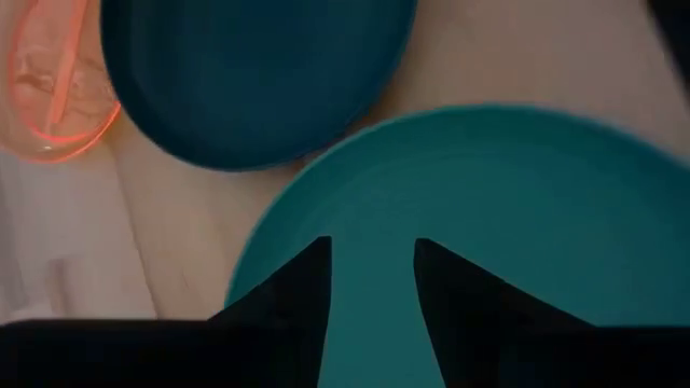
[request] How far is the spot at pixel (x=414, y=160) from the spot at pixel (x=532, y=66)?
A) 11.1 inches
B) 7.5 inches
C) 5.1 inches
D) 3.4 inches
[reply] D
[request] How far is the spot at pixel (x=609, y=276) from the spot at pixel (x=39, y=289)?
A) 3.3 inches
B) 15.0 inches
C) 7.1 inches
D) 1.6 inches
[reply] B
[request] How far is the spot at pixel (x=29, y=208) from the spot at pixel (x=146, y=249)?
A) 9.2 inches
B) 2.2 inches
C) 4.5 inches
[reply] C
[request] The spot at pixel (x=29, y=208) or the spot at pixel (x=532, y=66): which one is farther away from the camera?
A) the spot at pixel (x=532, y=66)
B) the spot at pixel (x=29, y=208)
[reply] B
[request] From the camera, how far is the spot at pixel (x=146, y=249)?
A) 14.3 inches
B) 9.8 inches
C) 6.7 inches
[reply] B
